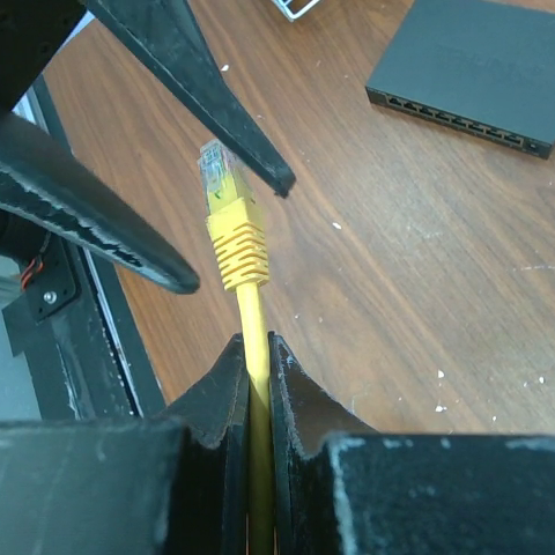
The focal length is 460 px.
Suppose a person claims the plug near (228, 220) is closer to the lens than the switch near (493, 58). Is that person wrong or right?
=> Right
If you rotated this photo by 180 degrees, would the switch near (493, 58) be the lower of the two, compared with the plug near (228, 220)?
=> Yes
Turn this picture through a half turn: is the switch near (493, 58) then on the left or right of it?
=> Left
Suppose the image is rotated 180 degrees. Which of the switch near (493, 58) or the plug near (228, 220) would end up nearer the top edge?
=> The plug
Measuring how far the plug near (228, 220) is from the switch near (493, 58), with the tape's end hooked on the plug near (228, 220), which way does the tape run across the photo: left or right?
=> Right
